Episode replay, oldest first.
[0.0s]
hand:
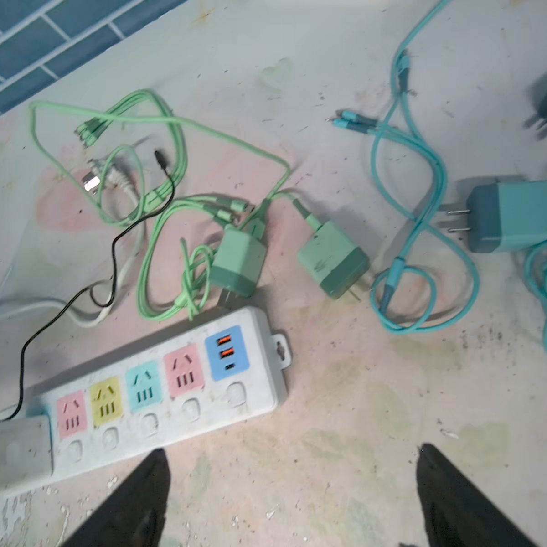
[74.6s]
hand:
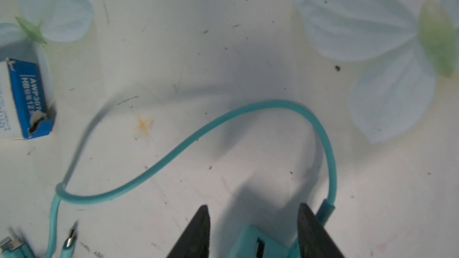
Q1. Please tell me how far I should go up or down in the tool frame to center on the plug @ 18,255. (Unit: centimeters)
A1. 8.5 cm down.

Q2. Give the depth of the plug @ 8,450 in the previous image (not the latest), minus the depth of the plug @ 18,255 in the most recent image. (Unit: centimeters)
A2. 9.8 cm.

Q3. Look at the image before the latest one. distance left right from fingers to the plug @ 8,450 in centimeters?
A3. 23.0 cm to the left.

